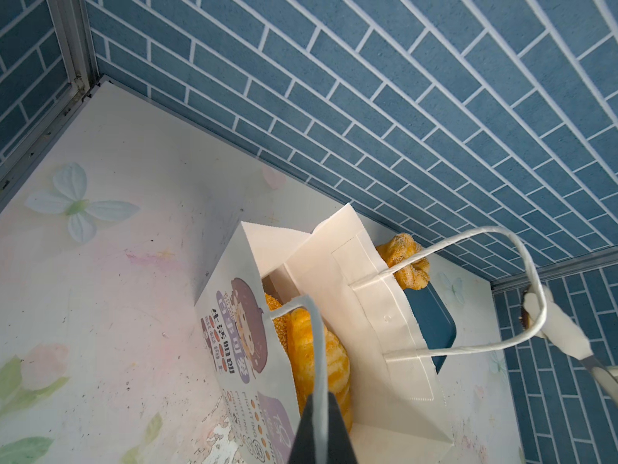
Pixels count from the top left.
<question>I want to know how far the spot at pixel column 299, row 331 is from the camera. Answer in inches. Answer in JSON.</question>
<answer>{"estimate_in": 10.7}</answer>
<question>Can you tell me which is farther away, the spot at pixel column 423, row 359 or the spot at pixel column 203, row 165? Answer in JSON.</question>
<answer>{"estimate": "spot at pixel column 203, row 165"}</answer>
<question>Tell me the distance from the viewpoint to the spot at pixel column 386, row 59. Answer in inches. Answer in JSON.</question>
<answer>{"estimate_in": 16.5}</answer>
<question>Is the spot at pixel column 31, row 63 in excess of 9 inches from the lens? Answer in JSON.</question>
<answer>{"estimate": true}</answer>
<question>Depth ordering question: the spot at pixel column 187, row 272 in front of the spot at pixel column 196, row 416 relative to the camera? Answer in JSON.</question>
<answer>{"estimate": false}</answer>
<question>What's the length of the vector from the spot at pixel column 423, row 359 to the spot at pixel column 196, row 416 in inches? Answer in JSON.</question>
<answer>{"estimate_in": 12.3}</answer>
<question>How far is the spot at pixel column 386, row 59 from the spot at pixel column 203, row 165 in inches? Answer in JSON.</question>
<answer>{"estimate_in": 14.2}</answer>
